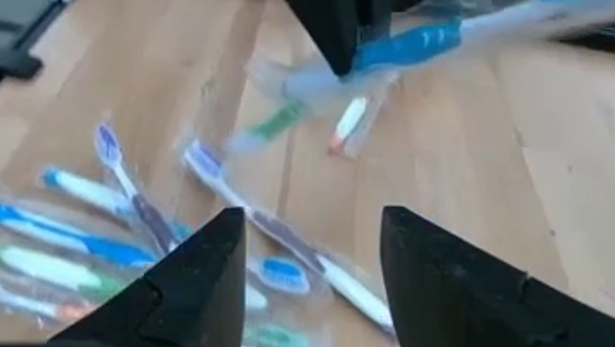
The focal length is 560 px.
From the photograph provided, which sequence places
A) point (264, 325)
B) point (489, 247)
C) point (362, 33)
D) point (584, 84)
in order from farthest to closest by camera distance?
point (584, 84) → point (489, 247) → point (264, 325) → point (362, 33)

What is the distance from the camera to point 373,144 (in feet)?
1.453

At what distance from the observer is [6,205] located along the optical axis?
1.060ft

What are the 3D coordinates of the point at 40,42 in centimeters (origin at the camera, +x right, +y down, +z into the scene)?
(-22.9, -11.2, 45.2)

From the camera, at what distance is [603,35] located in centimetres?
63.2

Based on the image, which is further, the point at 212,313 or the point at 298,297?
the point at 298,297

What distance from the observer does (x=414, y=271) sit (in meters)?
0.090

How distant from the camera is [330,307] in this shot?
0.327m

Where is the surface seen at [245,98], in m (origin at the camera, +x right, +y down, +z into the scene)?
(-0.052, -0.062, 0.453)

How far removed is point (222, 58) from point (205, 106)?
0.073 meters

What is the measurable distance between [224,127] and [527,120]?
27.1 centimetres

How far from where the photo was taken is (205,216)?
1.168 ft

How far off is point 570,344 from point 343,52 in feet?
0.517

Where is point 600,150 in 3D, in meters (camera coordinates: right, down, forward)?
(0.247, -0.021, 0.496)

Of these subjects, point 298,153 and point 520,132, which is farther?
point 520,132

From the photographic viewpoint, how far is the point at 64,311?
285mm

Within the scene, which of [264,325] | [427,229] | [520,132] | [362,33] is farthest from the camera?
[520,132]

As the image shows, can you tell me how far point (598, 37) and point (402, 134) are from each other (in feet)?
1.054

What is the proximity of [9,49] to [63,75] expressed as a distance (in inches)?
1.99

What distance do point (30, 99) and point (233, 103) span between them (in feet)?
0.509

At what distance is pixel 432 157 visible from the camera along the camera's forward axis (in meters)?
0.447

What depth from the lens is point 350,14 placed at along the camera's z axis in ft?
0.672

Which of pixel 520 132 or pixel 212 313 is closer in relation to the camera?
pixel 212 313
